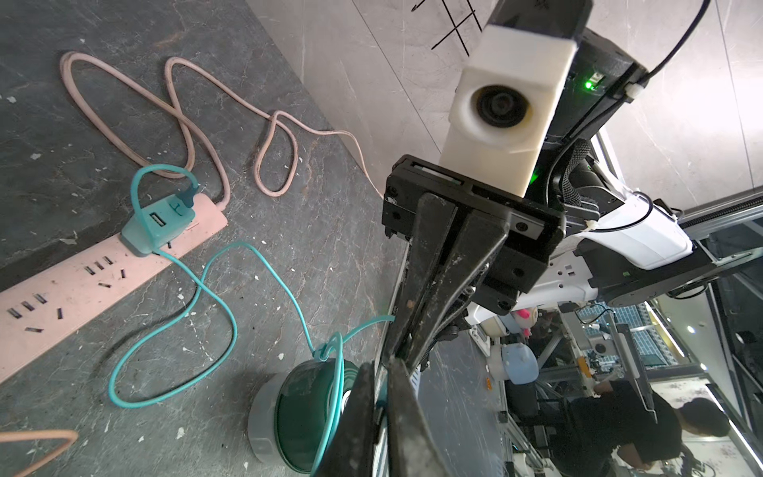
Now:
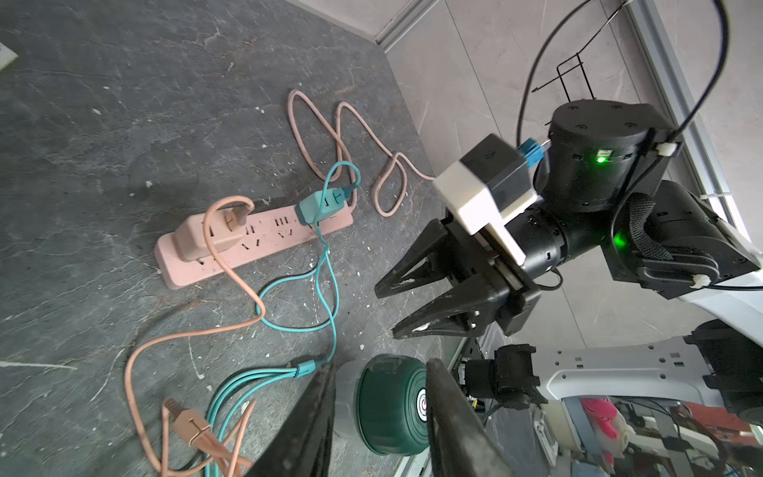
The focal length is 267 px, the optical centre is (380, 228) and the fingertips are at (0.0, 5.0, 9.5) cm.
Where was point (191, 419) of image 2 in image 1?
out of view
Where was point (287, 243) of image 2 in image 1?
[124, 289]
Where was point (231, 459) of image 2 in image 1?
out of view
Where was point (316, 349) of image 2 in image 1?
[218, 391]
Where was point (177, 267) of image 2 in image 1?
out of view
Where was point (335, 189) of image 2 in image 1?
[171, 198]
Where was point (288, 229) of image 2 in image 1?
[116, 272]
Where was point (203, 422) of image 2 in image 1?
out of view
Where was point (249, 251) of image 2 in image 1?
[46, 332]
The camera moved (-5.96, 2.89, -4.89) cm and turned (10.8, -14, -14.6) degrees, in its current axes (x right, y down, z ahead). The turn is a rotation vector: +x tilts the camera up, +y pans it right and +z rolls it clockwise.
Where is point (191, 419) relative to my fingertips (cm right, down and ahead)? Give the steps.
Match in image 1: out of view, so can't triangulate
Depth by eye ≈ 19.0 cm
Right of the camera ≈ -13.5 cm
Down from the camera ≈ 12.8 cm
Offset = (right, down, depth) − fingertips = (-13.5, 12.8, 19.0) − (0.0, 5.0, 9.5) = (-13.5, 7.8, 9.5) cm
If I closed now, would that point be between the fingertips? no
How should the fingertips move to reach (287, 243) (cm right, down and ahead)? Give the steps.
Match in image 1: (124, 289)
Lens distortion: small
With the camera's turn undone = (124, 289) rotated by (-10.8, 14, 14.6) degrees = (209, 277)
Shift in x = 209 − 287 = -78 px
Pixels from centre = 209 − 380 = -171 px
Depth = (focal length × move right − pixels from centre × move ahead) ÷ shift = (267 × (-5.96) − (-171) × (-4.89)) ÷ (-78) = (-1591.32 − 836.19) ÷ (-78) = -2427.51 ÷ (-78) = 31.1 cm
Right of the camera = (x − centre x) × depth ÷ focal length = (287 − 380) × 31.1 ÷ 267 = -10.8 cm
Down from the camera = (y − centre y) × depth ÷ focal length = (243 − 228) × 31.1 ÷ 267 = 1.7 cm
Offset = (right, down, depth) − fingertips = (-10.8, 1.7, 31.1) − (0.0, 5.0, 9.5) = (-10.8, -3.3, 21.6) cm
If I closed now, would that point be between the fingertips? no
